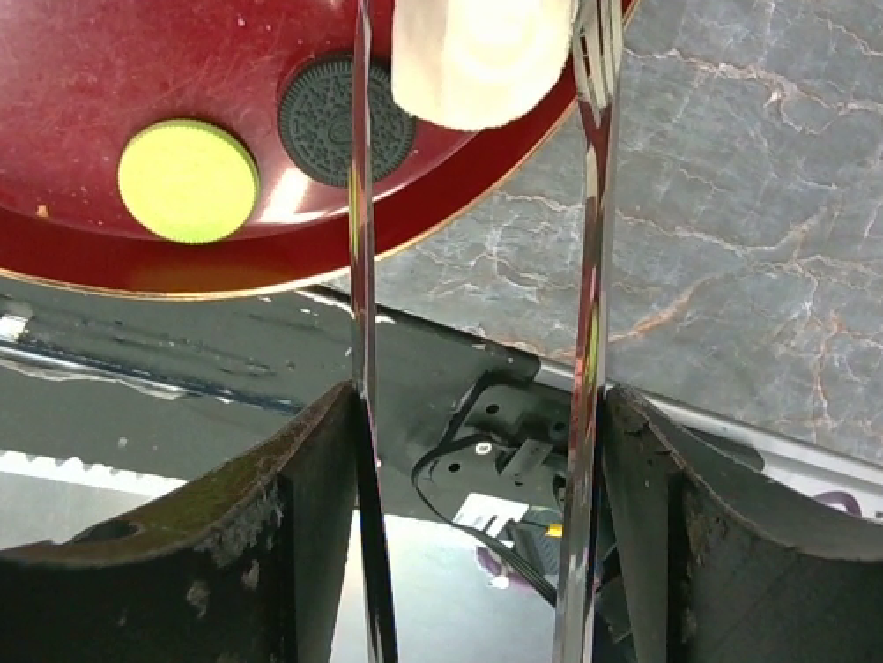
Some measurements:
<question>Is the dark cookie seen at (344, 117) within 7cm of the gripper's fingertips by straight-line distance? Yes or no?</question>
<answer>no</answer>
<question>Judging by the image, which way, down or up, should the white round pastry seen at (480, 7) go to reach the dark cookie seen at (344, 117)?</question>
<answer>down</answer>
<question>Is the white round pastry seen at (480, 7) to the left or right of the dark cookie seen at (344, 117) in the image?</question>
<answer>right</answer>
